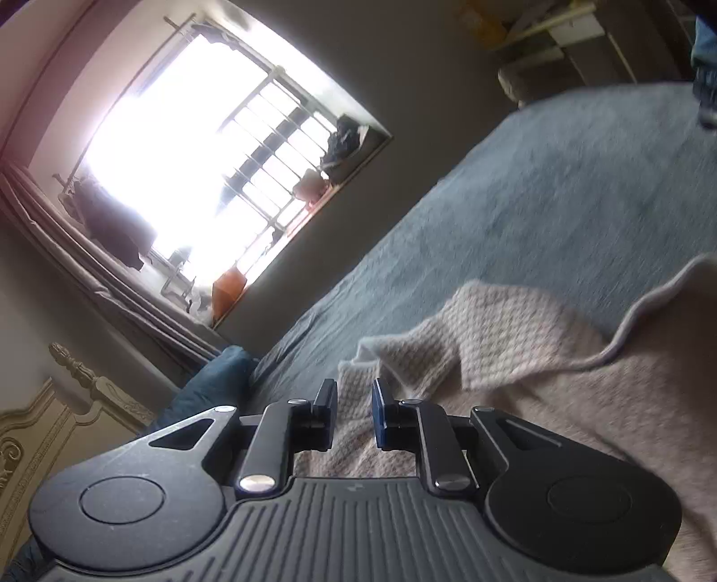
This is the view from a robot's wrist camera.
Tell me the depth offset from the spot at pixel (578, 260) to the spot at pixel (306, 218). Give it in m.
It's 1.27 m farther away.

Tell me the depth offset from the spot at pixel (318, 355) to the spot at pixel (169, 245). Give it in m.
It's 1.35 m farther away.

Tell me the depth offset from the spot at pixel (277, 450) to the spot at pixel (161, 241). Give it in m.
It's 2.08 m farther away.

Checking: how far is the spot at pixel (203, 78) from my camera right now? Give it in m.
Somewhere near 1.72 m.

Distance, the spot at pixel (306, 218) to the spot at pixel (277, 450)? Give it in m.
Roughly 1.67 m.

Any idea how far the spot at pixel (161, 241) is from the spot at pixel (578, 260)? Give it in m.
Roughly 2.51 m in a straight line.

